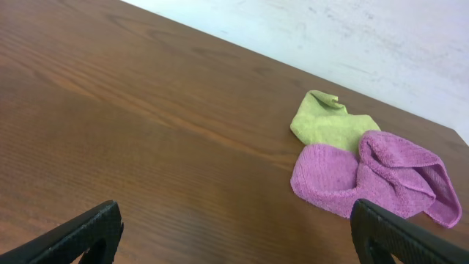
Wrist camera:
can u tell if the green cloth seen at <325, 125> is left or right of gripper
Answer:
right
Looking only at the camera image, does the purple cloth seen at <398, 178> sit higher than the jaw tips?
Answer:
Yes.
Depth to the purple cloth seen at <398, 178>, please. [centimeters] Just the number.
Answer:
31.7
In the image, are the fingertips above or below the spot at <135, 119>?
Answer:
Below.
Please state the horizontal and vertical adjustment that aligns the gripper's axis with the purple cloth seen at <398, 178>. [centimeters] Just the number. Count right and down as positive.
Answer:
(+22.2, +11.9)
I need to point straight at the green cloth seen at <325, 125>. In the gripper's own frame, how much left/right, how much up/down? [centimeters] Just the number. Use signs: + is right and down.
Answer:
(+14.8, +8.0)
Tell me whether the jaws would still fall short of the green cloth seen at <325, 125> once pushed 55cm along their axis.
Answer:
No.
